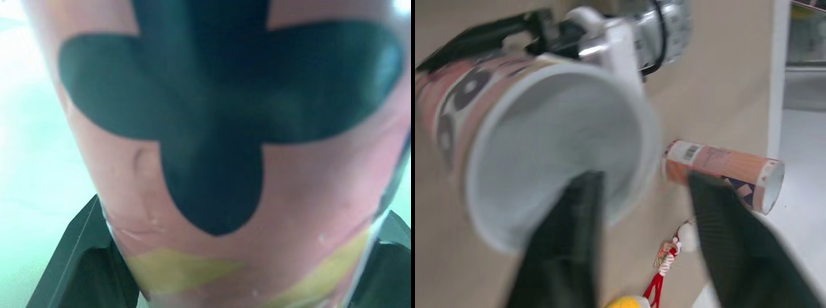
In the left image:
Measure how far the spot at (328,160) and the spot at (88,14) are from each other. Use cm. Use a full sentence.
distance from the spot at (328,160) to the spot at (88,14) is roughly 4.6 cm

Measure how far the spot at (118,250) and the spot at (347,69) are from each other. Use cm. Use a full sentence.
distance from the spot at (118,250) to the spot at (347,69) is roughly 5.8 cm

Measure how far the spot at (328,60) and the spot at (294,152) are from each other. Use cm. Use a full sentence.
distance from the spot at (328,60) to the spot at (294,152) is roughly 1.5 cm

How far back from the lens is the spot at (328,160) (cm)? Use a full sentence.
The picture puts the spot at (328,160) at a depth of 4.9 cm.

